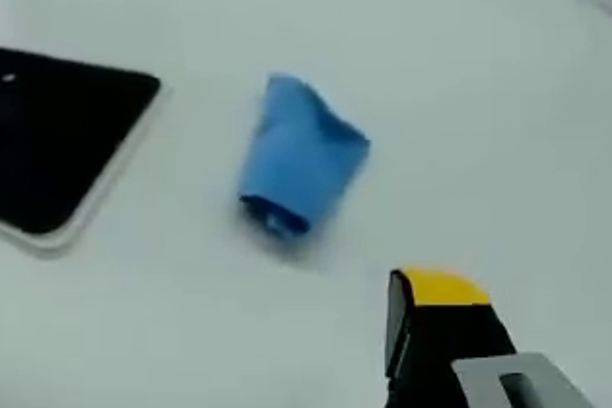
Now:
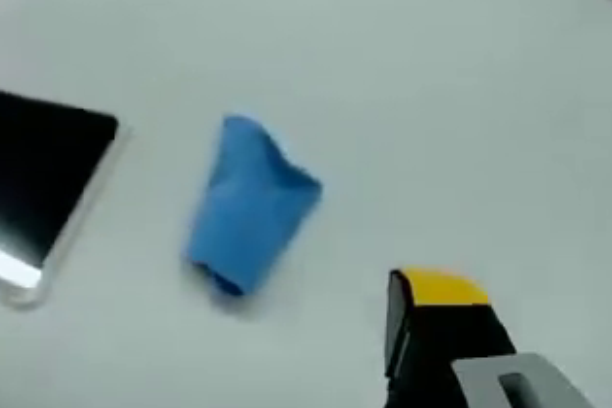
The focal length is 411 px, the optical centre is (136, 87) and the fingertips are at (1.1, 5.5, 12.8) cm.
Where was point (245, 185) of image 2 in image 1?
[295, 136]
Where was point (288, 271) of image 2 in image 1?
[344, 218]
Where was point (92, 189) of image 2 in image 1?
[131, 139]
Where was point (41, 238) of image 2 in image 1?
[75, 182]
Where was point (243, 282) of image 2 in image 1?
[308, 217]
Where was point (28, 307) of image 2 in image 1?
[54, 253]
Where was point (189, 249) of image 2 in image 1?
[241, 186]
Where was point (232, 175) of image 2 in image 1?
[280, 126]
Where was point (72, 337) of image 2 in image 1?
[100, 287]
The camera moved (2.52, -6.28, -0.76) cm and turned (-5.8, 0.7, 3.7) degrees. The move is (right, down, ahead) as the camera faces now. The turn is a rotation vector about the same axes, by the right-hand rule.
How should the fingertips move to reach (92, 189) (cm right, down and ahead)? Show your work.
Same point in image 1: (131, 139)
Lens distortion: small
Corrected for the turn = (131, 139) rotated by (5.8, -0.7, -3.7) degrees = (128, 98)
Parallax in y = 98 - 189 = -91 px
Pixels from centre = 98 - 87 = 11 px
Depth = (focal length * move down - pixels from centre * move ahead) / parallax = (411 * (-6.28) - 11 * (-0.76)) / (-91) = (-2581.08 - (-8.36)) / (-91) = -2572.72 / (-91) = 28.3 cm
Right of the camera: about -3.1 cm
Down from the camera: about 7.2 cm
From the fingertips = (right, down, depth) - fingertips = (-3.1, 7.2, 28.3) - (1.1, 5.5, 12.8) = (-4.2, 1.7, 15.5) cm
Between the fingers? no
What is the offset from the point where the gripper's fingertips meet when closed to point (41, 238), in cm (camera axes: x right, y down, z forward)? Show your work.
Same point in image 1: (75, 182)
Lens distortion: too large to triangulate
Estimated depth: about 25.0 cm
Right of the camera: about -6.2 cm
Down from the camera: about 9.8 cm
From the fingertips = (right, down, depth) - fingertips = (-6.2, 9.8, 25.0) - (1.1, 5.5, 12.8) = (-7.3, 4.3, 12.2) cm
Between the fingers? no
